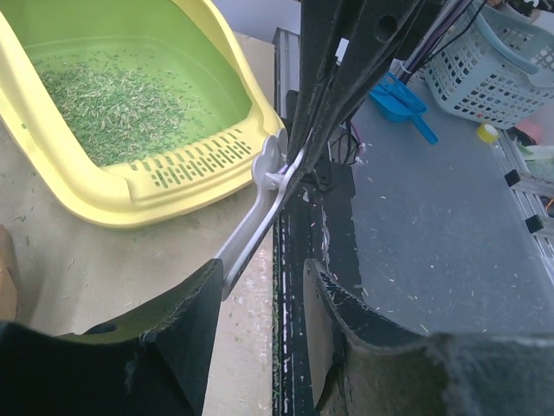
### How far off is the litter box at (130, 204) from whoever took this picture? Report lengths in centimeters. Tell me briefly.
The litter box at (130, 204) appears at a camera distance of 30.7 cm.

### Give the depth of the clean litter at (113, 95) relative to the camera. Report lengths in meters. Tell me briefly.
The distance between the lens and the clean litter at (113, 95) is 0.445 m.

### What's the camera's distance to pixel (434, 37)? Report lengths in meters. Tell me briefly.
Measured from the camera, pixel (434, 37) is 0.683 m away.

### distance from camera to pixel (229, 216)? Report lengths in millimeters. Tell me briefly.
The distance from the camera to pixel (229, 216) is 445 mm.

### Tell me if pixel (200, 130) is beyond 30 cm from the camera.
yes

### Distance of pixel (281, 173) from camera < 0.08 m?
no

